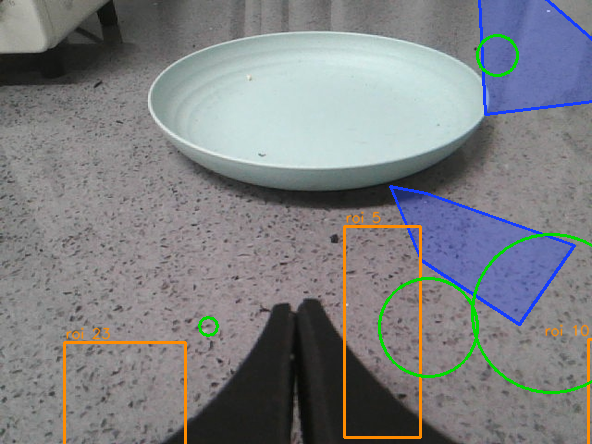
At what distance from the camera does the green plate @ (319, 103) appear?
0.311 m
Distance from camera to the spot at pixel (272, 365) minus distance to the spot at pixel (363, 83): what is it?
-0.250 m
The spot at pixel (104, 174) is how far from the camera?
0.251 m
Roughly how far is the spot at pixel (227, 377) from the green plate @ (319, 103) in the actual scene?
0.209 m
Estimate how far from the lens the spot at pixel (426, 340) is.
0.163 m
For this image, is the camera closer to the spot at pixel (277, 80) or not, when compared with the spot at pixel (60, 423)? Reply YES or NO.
NO
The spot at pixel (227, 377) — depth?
0.152 m
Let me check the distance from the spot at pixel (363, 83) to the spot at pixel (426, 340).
0.221 m
